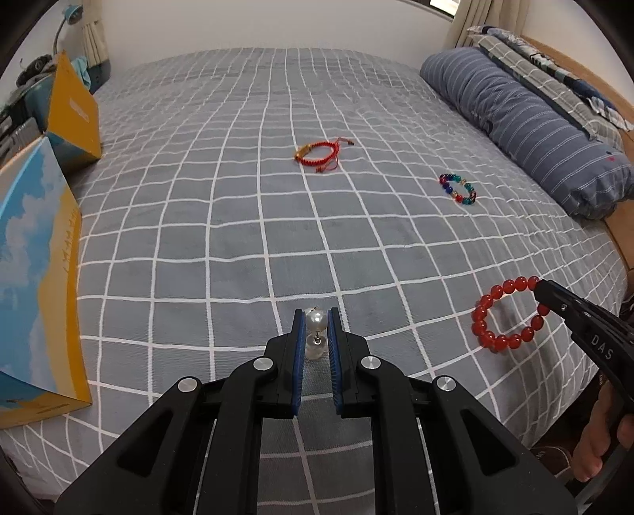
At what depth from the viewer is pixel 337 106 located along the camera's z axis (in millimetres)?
457

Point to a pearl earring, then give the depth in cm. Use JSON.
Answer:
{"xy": [316, 319], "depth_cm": 12.5}

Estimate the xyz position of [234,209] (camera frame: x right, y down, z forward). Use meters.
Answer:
(-0.075, -0.047, 0.216)

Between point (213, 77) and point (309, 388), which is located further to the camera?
point (213, 77)

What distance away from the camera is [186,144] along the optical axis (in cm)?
28.8

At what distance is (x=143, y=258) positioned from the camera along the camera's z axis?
0.566 feet

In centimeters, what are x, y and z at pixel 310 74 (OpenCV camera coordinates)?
(-1.5, -60.5, 62.6)

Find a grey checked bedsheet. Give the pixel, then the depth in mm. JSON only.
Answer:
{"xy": [237, 237], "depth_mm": 198}

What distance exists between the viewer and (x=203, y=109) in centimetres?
39.3

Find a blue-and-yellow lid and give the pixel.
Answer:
[35, 277]

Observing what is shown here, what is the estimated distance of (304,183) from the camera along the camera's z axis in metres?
0.249

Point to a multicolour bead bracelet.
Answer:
[457, 189]

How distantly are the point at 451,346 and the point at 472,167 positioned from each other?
14.21 inches

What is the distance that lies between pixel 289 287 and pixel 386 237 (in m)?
0.101

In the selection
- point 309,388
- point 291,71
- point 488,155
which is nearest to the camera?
point 309,388

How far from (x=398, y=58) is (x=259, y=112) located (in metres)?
0.966

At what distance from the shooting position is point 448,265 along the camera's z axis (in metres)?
0.211

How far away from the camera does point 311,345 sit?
12.4 cm

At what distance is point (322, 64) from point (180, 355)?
3.122ft

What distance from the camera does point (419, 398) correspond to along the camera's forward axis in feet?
0.200

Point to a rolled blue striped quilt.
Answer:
[527,123]

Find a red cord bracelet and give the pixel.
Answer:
(321, 152)

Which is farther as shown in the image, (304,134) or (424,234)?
(304,134)
